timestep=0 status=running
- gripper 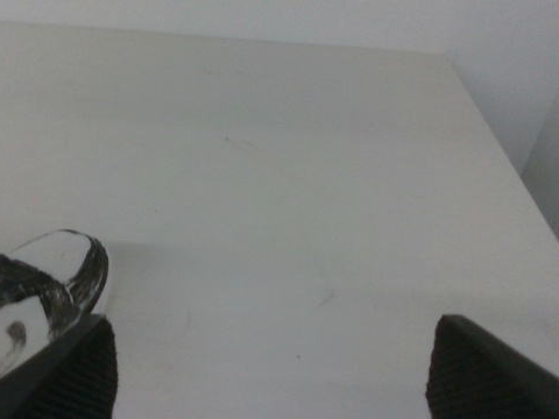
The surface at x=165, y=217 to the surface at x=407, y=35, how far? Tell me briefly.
My estimate is 15.8in.
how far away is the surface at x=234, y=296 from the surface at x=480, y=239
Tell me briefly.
I'd say 6.8in.
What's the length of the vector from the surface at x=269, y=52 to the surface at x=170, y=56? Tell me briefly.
Somewhere around 4.5in.
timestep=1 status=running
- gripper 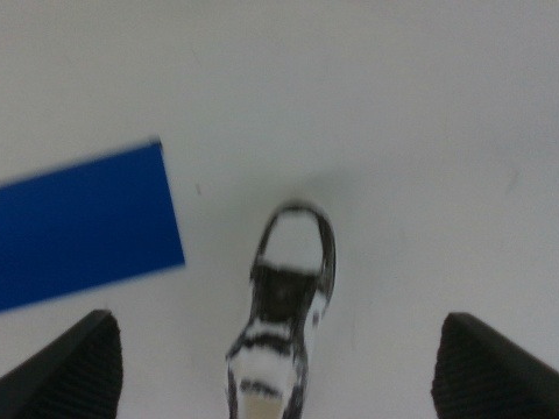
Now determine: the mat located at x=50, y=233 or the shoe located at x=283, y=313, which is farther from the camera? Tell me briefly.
The mat is deeper.
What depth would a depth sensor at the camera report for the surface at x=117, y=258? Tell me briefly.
Looks like 14.5in.
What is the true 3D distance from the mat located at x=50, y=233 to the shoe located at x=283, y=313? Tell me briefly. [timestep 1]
Approximately 7.6in.
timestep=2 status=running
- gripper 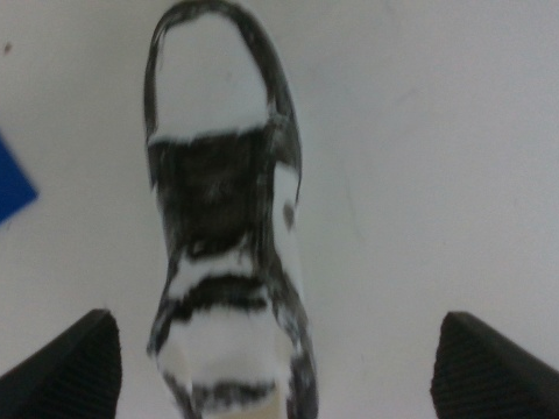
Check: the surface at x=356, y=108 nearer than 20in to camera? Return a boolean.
True
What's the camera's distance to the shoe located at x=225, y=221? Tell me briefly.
Approximately 5.9in.
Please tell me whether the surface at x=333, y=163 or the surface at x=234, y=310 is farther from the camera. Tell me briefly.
The surface at x=333, y=163 sits farther back.
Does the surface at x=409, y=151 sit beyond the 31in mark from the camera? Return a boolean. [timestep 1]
False
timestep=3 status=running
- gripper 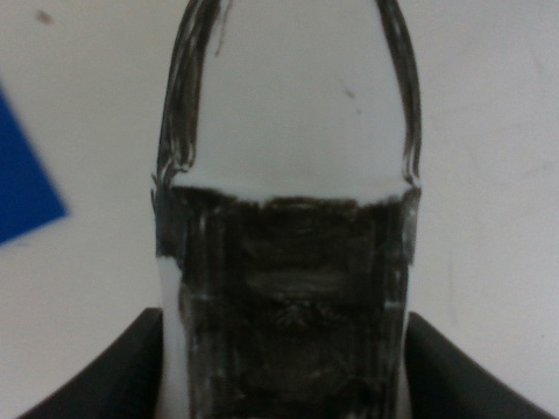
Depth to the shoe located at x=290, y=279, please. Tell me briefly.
It's about 3.2in away.
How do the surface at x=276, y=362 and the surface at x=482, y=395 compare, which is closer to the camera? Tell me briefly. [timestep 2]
The surface at x=482, y=395 is in front.
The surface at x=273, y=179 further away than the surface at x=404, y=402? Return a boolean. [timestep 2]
False
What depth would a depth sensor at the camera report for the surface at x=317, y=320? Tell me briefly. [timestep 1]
Close to 12.4in.
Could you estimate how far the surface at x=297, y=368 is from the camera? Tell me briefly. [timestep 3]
Roughly 3.2in.
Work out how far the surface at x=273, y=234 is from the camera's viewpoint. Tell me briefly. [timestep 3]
Its depth is about 3.2in.
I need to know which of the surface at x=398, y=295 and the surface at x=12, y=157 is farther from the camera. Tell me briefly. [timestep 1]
My answer is the surface at x=12, y=157.
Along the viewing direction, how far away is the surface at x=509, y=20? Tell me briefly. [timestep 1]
Maybe 14.7in.
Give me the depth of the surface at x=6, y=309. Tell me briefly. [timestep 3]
It's roughly 6.4in from the lens.
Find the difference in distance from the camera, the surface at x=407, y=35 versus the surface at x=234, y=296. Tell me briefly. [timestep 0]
12.5in, approximately.
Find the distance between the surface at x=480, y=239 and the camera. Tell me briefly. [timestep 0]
Approximately 14.2in.
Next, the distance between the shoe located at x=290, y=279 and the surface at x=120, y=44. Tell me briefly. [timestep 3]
They're about 4.2in apart.
